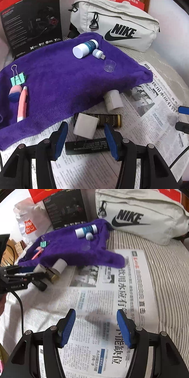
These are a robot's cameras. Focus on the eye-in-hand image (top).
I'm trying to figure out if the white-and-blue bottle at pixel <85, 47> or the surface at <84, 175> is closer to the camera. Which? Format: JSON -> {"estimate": "surface at <84, 175>"}
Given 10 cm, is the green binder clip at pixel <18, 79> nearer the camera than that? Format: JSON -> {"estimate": false}
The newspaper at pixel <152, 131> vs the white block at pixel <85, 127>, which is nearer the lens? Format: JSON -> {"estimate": "white block"}
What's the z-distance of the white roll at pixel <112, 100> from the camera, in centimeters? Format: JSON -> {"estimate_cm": 13.8}
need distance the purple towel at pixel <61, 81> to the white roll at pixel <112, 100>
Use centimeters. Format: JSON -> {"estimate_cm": 11.1}
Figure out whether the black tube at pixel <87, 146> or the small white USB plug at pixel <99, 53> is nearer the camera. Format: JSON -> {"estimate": "black tube"}
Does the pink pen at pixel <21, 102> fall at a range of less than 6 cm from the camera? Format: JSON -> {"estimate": false}
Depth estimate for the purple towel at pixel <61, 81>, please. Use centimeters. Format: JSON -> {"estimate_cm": 17.7}
